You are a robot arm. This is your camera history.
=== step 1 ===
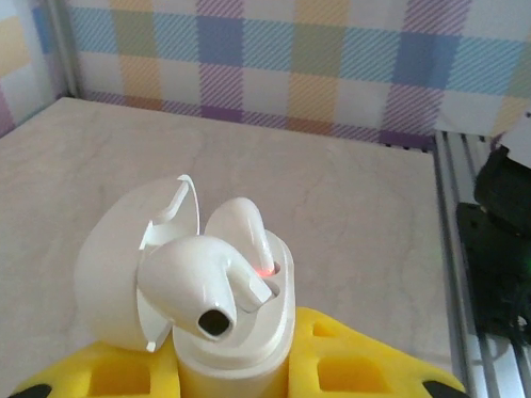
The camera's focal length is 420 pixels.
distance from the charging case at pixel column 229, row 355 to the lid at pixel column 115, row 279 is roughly 0.020 meters
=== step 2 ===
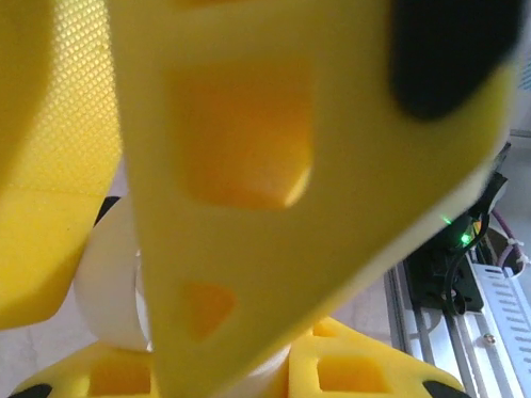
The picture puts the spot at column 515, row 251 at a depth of 0.517 meters.
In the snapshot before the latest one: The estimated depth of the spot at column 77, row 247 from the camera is 0.491 meters.
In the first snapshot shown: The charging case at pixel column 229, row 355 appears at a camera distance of 0.062 meters.
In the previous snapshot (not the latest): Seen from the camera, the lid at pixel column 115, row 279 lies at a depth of 0.060 meters.
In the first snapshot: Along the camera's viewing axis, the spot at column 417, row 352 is 0.409 meters out.
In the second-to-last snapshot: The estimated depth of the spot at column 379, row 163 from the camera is 0.664 meters.
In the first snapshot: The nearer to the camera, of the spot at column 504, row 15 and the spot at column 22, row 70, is the spot at column 504, row 15.
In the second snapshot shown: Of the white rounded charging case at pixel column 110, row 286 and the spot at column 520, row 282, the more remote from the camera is the spot at column 520, row 282.
